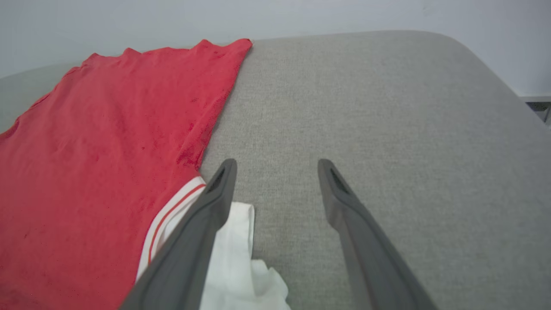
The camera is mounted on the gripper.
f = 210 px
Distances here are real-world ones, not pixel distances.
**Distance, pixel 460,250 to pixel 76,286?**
About 11.8 inches

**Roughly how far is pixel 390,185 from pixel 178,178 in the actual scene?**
About 7.5 inches

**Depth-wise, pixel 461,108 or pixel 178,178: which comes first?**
Pixel 178,178

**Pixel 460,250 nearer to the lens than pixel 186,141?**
Yes

